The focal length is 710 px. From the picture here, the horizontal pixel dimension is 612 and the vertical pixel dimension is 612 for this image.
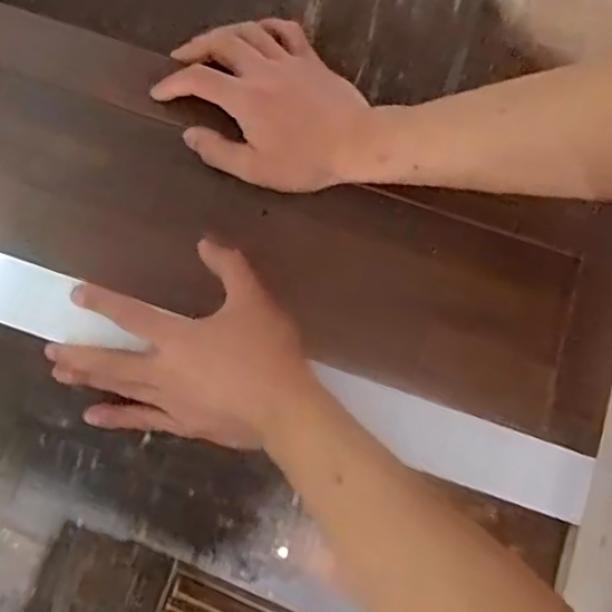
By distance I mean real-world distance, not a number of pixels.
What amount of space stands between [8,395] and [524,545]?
14.38 inches

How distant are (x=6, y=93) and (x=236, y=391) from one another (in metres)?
0.264

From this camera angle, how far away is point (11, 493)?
0.513 metres

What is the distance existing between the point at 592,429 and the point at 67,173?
0.388m

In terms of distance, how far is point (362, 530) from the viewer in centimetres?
36.5

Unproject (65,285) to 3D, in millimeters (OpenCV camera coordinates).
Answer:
(-170, -15, 490)

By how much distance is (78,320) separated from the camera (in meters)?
0.491

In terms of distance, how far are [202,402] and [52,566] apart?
0.540 feet

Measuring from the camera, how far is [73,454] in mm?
515

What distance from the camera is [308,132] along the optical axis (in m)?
0.473

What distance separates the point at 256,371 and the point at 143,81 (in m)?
0.228

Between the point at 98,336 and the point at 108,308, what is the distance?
0.066ft

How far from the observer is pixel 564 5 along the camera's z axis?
0.559 m

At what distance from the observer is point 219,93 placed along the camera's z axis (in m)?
0.473

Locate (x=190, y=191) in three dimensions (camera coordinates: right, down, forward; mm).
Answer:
(-83, -83, 492)

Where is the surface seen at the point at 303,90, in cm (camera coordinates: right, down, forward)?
(-0.2, -14.9, 47.2)

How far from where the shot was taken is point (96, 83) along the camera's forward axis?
493 millimetres

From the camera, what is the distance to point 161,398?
19.09 inches
